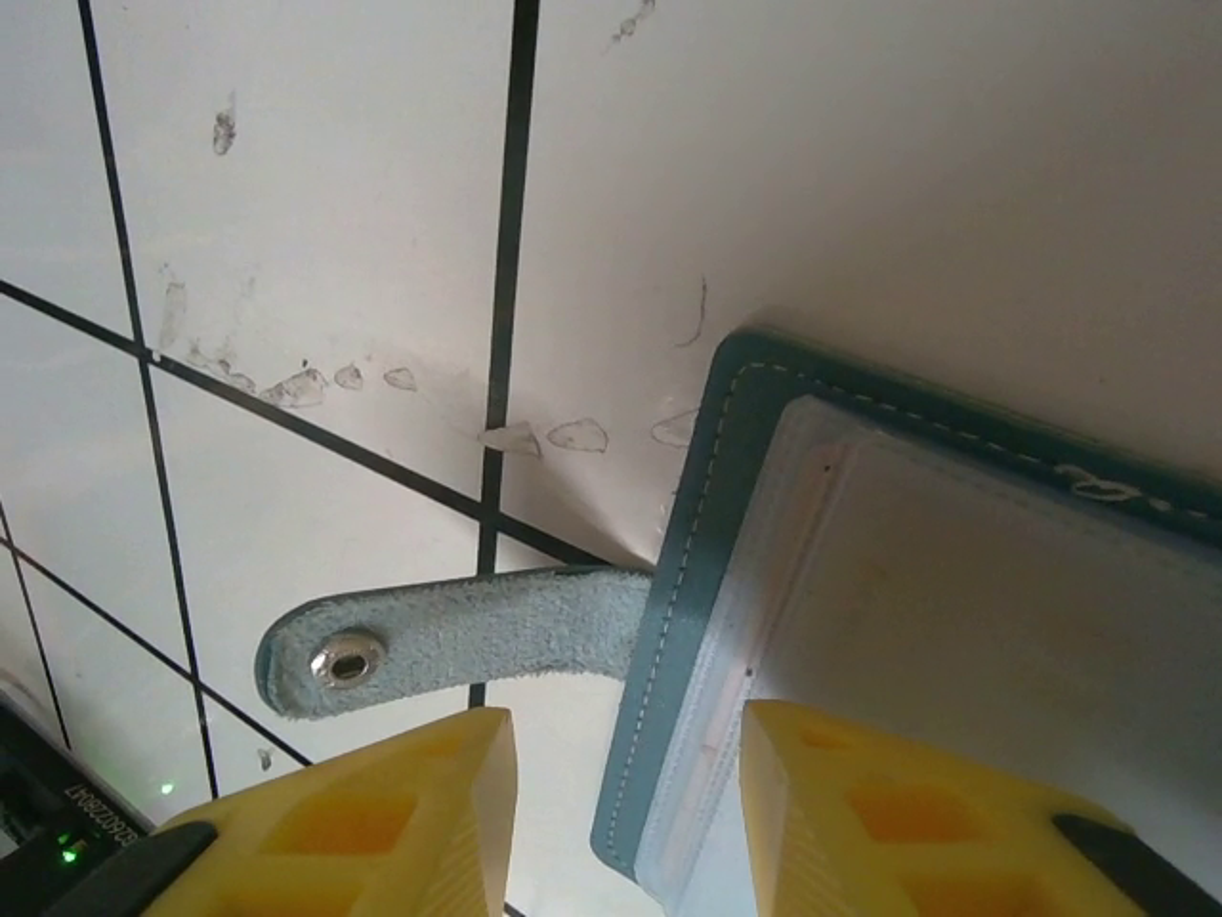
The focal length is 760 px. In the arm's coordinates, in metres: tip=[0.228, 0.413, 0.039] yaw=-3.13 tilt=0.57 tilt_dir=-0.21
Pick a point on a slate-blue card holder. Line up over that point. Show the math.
Slate-blue card holder: pixel (734, 501)
Spot straight below the gripper: (697, 665)
Offset right in the picture ≈ 0.005 m
Offset up in the picture ≈ 0.027 m
Picture right, in the arm's axes = (cos(yaw), sin(yaw)) = (cos(-3.13), sin(-3.13)) = (-1.000, -0.012)
Picture up, in the arm's axes = (-sin(yaw), cos(yaw)) = (0.012, -1.000)
Move = offset right × picture right + offset up × picture up = 0.005 × (-1.000, -0.012) + 0.027 × (0.012, -1.000) = (-0.005, -0.027) m
Goal = tip + move = (0.228, 0.413) + (-0.005, -0.027) = (0.223, 0.386) m
Distance to move = √((-0.005)² + (-0.027)²) = 0.027 m
Already lined up (within 0.02 m)? 0.027 ≥ 0.02, so no
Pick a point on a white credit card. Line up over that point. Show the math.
White credit card: pixel (995, 595)
Spot straight below the gripper: (697, 665)
Offset right in the picture ≈ 0.036 m
Offset up in the picture ≈ 0.023 m
Picture right, in the arm's axes = (cos(yaw), sin(yaw)) = (cos(-3.13), sin(-3.13)) = (-1.000, -0.012)
Picture up, in the arm's axes = (-sin(yaw), cos(yaw)) = (0.012, -1.000)
Move = offset right × picture right + offset up × picture up = 0.036 × (-1.000, -0.012) + 0.023 × (0.012, -1.000) = (-0.036, -0.023) m
Goal = tip + move = (0.228, 0.413) + (-0.036, -0.023) = (0.192, 0.390) m
Distance to move = √((-0.036)² + (-0.023)²) = 0.043 m
Already lined up (within 0.02 m)? 0.043 ≥ 0.02, so no
